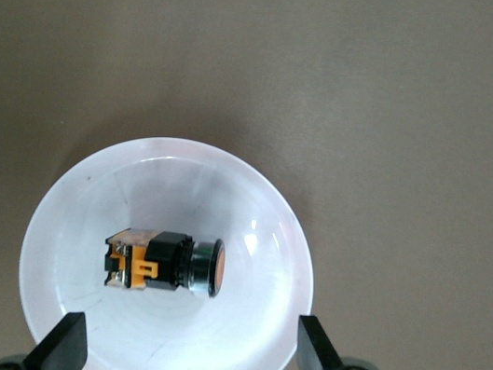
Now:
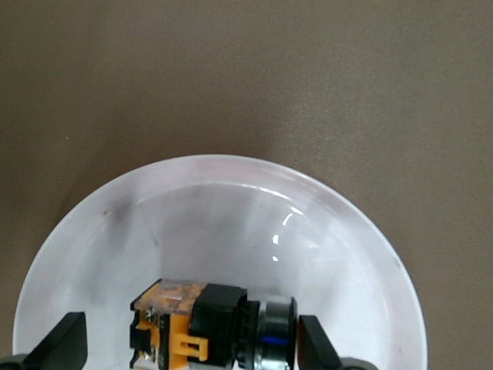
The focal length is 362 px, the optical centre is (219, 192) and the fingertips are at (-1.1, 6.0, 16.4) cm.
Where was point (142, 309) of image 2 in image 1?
[113, 243]
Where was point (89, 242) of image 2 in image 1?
[76, 200]
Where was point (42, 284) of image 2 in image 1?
[41, 229]
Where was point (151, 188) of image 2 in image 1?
[124, 161]
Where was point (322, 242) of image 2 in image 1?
[247, 204]
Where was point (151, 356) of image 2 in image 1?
[119, 276]
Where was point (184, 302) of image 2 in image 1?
[144, 240]
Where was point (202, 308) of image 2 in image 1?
[155, 243]
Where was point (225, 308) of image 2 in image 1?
[170, 244]
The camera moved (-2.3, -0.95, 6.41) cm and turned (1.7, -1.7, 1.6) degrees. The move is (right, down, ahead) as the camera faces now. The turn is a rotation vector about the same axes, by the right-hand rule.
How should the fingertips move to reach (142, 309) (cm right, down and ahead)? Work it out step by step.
Same point in image 1: (113, 243)
Lens distortion: small
Without the rotation = (113, 243) rotated by (-1.7, 1.7, -1.6) degrees = (126, 256)
Disparity in y = 256 - 309 = -53 px
Pixels from centre = 256 - 192 = 64 px
Depth = (focal length * move down - pixels from centre * move ahead) / disparity = (362 * (-0.95) - 64 * 6.41) / (-53) = (-343.9 - 410.24) / (-53) = -754.14 / (-53) = 14.2 cm
Right of the camera = (x - centre x) * depth / focal length = (142 - 219) * 14.2 / 362 = -3.0 cm
Down from the camera = (y - centre y) * depth / focal length = (309 - 192) * 14.2 / 362 = 4.6 cm
Offset = (right, down, depth) - fingertips = (-3.0, 4.6, 14.2) - (-1.1, 6.0, 16.4) = (-1.9, -1.4, -2.2) cm
Between the fingers? maybe
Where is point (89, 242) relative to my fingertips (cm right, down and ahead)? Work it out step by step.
Same point in image 1: (76, 200)
Lens distortion: small
Without the rotation = (76, 200) rotated by (-1.7, 1.7, -1.6) degrees = (89, 214)
Disparity in y = 214 - 242 = -28 px
Pixels from centre = 214 - 192 = 22 px
Depth = (focal length * move down - pixels from centre * move ahead) / disparity = (362 * (-0.95) - 22 * 6.41) / (-28) = (-343.9 - 141.02) / (-28) = -484.92 / (-28) = 17.3 cm
Right of the camera = (x - centre x) * depth / focal length = (89 - 219) * 17.3 / 362 = -6.2 cm
Down from the camera = (y - centre y) * depth / focal length = (242 - 192) * 17.3 / 362 = 2.4 cm
Offset = (right, down, depth) - fingertips = (-6.2, 2.4, 17.3) - (-1.1, 6.0, 16.4) = (-5.1, -3.6, 0.9) cm
Between the fingers? no
